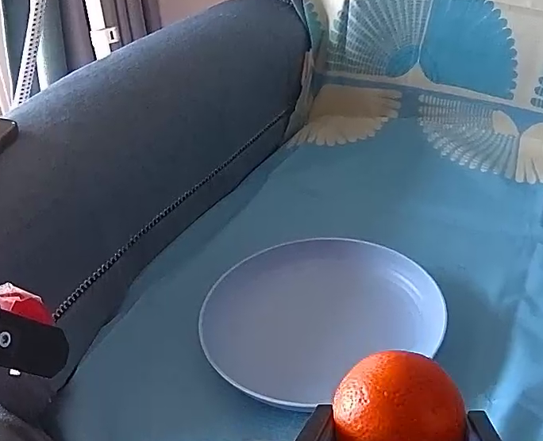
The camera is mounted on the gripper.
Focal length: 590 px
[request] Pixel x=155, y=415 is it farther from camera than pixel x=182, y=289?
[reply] no
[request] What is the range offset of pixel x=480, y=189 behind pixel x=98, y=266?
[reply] My estimate is 0.117 m.
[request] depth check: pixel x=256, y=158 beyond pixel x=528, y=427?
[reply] yes
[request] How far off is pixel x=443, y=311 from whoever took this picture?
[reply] Estimated at 0.453 m.
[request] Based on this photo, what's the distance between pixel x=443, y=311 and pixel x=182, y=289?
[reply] About 0.231 m.
